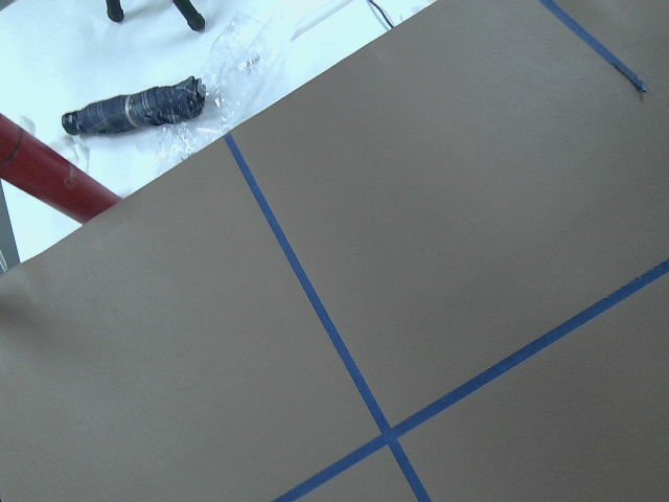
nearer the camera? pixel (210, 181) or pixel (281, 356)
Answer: Pixel (281, 356)
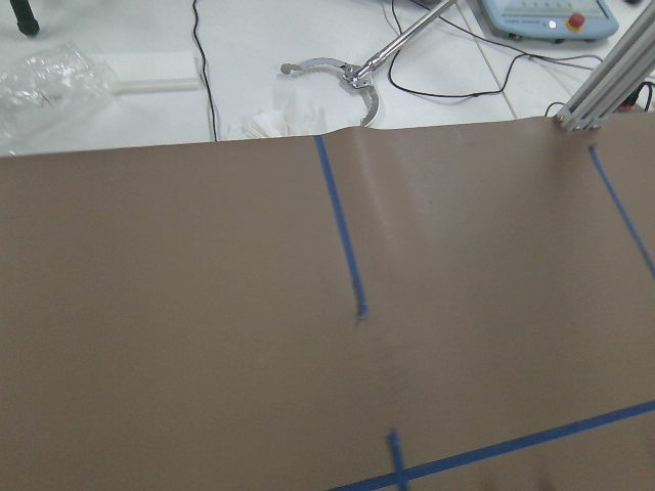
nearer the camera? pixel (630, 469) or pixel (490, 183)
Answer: Pixel (630, 469)
